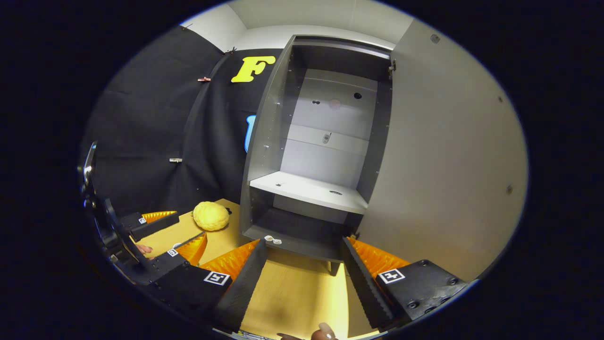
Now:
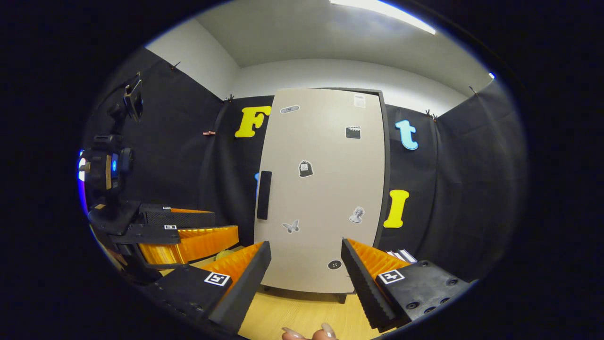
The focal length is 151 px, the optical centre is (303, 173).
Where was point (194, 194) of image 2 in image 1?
[179, 142]
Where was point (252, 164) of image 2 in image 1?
[246, 107]
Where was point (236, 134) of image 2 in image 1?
[232, 79]
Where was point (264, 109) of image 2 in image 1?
[266, 59]
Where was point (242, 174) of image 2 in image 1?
[233, 115]
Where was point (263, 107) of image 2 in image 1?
[266, 57]
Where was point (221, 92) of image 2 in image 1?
[224, 46]
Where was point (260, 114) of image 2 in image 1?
[262, 62]
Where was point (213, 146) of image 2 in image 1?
[207, 91]
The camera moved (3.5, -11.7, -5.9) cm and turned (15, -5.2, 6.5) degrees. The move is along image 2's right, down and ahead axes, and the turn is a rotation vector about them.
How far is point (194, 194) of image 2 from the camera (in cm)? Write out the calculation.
In image 1: (179, 142)
Lens distortion: too large to triangulate
Depth ≈ 94.7 cm
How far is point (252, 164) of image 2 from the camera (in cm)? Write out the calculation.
In image 1: (246, 107)
Lens distortion: too large to triangulate
Depth ≈ 101.7 cm
